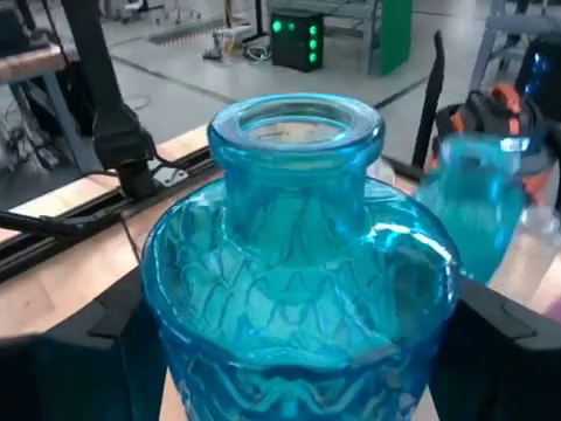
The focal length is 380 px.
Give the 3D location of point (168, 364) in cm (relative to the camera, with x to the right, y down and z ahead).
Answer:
(-2.2, 3.0, 7.2)

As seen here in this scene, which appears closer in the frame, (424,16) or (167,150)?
(167,150)

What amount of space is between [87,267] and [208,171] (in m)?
0.278

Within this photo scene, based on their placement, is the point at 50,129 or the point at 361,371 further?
the point at 50,129

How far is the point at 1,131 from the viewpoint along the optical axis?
202.4cm

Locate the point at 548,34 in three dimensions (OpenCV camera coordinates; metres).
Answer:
(1.733, -1.139, 2.519)

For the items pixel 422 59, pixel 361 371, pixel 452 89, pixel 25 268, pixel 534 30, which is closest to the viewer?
pixel 361 371

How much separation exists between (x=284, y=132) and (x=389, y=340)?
0.139 ft

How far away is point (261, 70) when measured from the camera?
3.605 metres

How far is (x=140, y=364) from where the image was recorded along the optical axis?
0.060 metres

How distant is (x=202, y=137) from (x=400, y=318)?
2.772 feet

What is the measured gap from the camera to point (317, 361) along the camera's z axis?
0.201 feet

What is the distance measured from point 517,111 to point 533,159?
191mm

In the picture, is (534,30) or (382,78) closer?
(534,30)

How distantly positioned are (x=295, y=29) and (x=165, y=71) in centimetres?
136.2

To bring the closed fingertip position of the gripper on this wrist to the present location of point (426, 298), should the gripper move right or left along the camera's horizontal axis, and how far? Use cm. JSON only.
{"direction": "right", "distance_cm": 2.1}

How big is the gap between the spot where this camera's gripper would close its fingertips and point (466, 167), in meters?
0.181

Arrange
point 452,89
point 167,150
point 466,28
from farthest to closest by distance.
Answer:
1. point 466,28
2. point 452,89
3. point 167,150

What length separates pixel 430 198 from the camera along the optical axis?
264 mm

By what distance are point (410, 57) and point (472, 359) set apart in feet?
13.375

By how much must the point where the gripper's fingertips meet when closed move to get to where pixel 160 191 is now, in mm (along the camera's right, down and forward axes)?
(-220, -52, 557)

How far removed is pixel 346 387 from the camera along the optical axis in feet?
0.210

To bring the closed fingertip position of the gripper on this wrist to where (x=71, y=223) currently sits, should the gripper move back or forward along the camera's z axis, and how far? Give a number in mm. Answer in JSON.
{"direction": "forward", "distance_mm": 464}

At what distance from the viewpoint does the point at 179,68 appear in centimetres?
380.0

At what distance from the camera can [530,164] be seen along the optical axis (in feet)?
4.772

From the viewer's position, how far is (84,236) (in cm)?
59.2

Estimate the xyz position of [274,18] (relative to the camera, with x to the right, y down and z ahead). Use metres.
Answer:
(-0.064, -1.790, 3.497)
